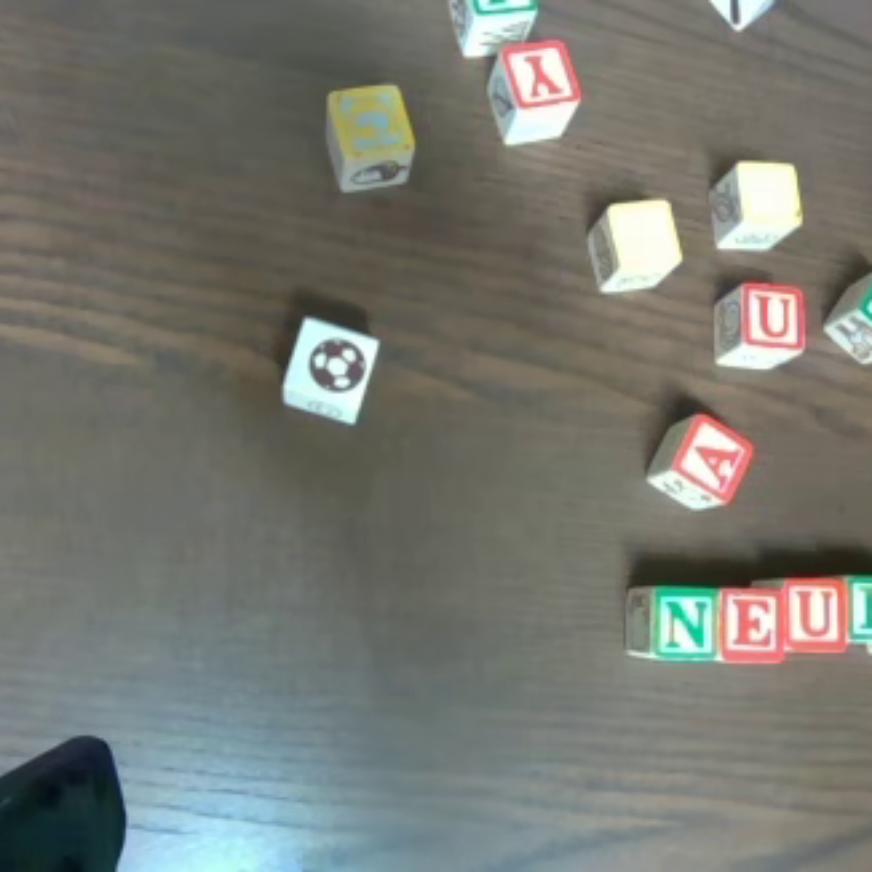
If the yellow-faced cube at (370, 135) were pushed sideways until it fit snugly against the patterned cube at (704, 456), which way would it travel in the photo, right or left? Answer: right
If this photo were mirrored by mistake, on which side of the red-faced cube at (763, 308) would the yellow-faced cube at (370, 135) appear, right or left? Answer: right
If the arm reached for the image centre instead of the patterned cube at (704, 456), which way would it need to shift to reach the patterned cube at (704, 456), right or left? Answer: right
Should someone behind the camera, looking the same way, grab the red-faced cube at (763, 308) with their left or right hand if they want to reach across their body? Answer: left
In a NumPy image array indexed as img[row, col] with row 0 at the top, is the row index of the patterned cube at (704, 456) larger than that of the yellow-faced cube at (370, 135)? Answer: yes
